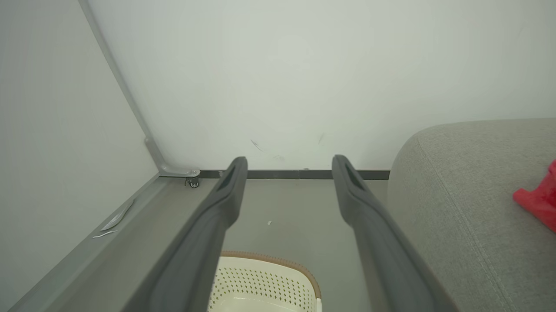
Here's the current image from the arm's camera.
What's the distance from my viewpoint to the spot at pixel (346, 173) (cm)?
The depth is 9.7 centimetres.

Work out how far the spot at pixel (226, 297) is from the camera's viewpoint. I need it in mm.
Maybe 524 millimetres.

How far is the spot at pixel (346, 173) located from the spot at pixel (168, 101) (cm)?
Around 87.3 centimetres.

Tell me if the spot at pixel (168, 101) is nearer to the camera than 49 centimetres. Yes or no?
No

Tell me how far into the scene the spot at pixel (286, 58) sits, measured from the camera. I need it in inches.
Roughly 25.0 inches from the viewpoint.

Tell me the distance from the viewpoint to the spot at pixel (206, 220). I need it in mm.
75 millimetres from the camera.

